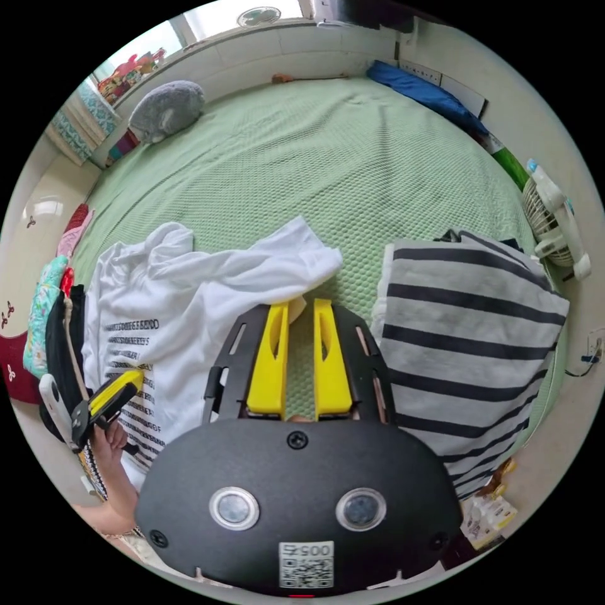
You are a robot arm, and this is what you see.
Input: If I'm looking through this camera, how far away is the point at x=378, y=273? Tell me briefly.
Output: It's roughly 16.6 cm from the lens.
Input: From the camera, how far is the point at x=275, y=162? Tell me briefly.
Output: 21.9 cm.
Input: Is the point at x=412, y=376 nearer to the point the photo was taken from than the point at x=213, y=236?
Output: Yes
